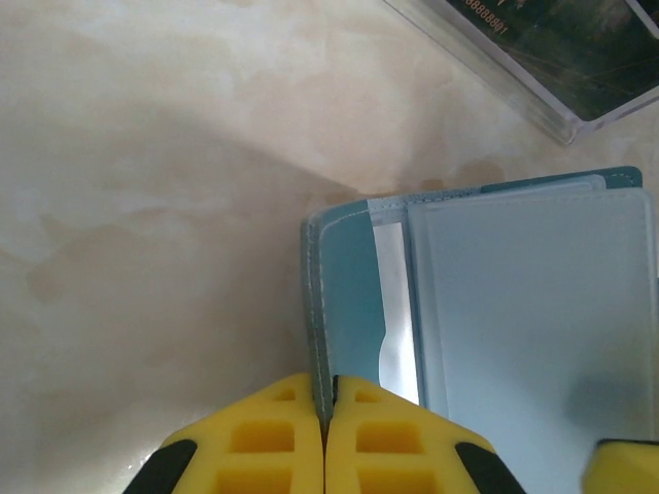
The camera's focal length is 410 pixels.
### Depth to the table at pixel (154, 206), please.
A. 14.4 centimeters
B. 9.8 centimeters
B. 9.8 centimeters

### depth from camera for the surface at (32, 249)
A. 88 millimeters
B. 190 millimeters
A. 88 millimeters

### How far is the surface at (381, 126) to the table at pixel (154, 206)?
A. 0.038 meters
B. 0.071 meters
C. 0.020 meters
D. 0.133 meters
B. 0.071 meters

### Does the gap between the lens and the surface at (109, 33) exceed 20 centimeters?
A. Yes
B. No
B. No

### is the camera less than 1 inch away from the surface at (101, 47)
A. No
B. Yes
A. No

